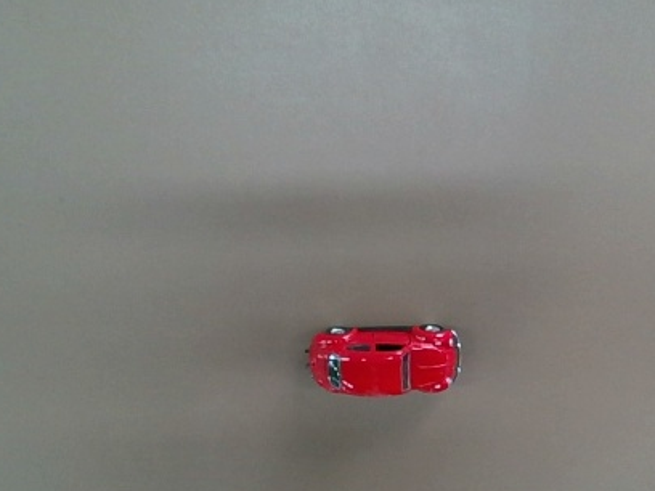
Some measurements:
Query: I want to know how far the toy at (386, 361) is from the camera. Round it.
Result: 41cm
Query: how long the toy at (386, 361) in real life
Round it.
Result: 10cm
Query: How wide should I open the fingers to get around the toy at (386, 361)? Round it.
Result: 5cm
